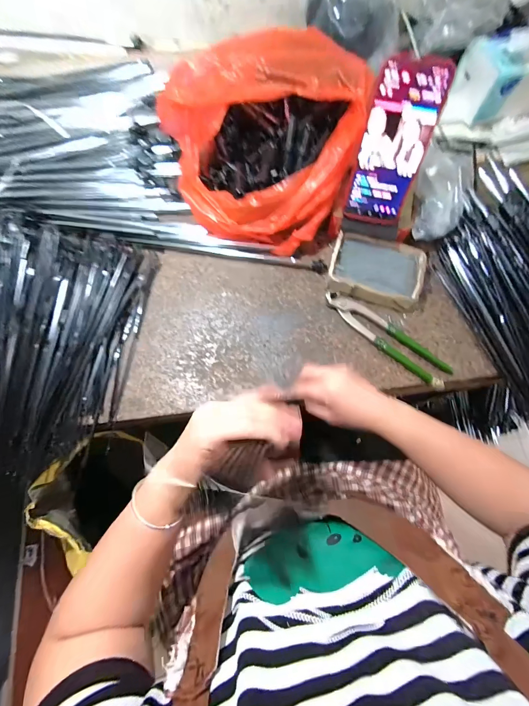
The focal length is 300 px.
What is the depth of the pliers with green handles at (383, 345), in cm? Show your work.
Edges: (325, 297), (443, 381)
Real size across the line of sight ≈ 20.7 cm
Size in pixels = √((443 − 325)² + (381 − 297)²) = 145 px
Depth = focal length × real size ÷ size in pixels = 300 × 20.7 ÷ 145 = 42.8 cm
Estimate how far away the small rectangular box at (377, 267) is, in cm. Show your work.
Edges: (330, 260), (423, 283)
Real size across the line of sight ≈ 14.3 cm
Size in pixels = √((423 − 330)² + (283 − 260)²) = 96 px
Depth = focal length × real size ÷ size in pixels = 300 × 14.3 ÷ 96 = 44.7 cm
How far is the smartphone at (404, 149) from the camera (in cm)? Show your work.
Edges: (424, 56), (369, 223)
Real size across the line of sight ≈ 21.8 cm
Size in pixels = √((424 − 369)² + (223 − 56)²) = 176 px
Depth = focal length × real size ÷ size in pixels = 300 × 21.8 ÷ 176 = 37.2 cm
